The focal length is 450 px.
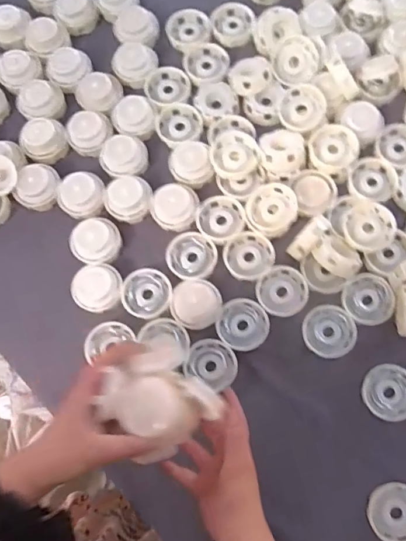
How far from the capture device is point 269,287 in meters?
0.551

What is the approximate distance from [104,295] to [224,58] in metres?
0.378

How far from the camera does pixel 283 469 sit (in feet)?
1.641

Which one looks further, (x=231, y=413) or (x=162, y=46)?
(x=162, y=46)

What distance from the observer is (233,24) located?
693mm

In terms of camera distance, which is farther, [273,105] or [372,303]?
[273,105]

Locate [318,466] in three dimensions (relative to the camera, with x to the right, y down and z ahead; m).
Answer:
(0.137, 0.232, 0.494)

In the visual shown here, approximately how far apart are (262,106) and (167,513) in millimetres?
530

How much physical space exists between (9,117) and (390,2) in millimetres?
545

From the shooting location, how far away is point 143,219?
0.602m

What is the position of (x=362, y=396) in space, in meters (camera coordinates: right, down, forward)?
(0.186, 0.148, 0.493)

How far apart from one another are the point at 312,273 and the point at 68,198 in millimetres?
318

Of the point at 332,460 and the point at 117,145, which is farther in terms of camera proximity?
the point at 117,145

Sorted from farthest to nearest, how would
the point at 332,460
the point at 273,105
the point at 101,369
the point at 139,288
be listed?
the point at 273,105, the point at 139,288, the point at 332,460, the point at 101,369

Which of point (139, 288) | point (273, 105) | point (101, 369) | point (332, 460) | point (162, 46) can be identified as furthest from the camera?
point (162, 46)

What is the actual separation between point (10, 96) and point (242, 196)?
0.358 m

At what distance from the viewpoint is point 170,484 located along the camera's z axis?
502 mm

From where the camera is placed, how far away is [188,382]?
38.0cm

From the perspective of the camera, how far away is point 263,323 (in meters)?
0.528

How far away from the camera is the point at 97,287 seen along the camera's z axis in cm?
55.2

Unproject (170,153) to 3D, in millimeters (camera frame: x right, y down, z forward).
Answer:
(-39, -149, 621)

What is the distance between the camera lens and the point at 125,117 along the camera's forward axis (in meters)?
0.626

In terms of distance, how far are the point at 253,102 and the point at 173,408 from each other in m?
0.438
